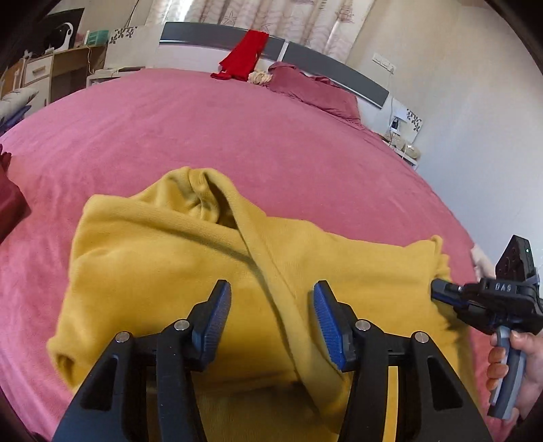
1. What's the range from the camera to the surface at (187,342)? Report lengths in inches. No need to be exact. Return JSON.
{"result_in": 3}
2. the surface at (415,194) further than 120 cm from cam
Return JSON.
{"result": false}
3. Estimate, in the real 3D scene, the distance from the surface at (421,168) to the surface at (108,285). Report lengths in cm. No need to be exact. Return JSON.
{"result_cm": 212}
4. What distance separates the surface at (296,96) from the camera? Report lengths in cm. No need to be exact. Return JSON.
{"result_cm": 118}
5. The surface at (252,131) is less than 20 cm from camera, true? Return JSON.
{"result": false}
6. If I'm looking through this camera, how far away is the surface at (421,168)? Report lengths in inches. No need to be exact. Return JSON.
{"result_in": 59}
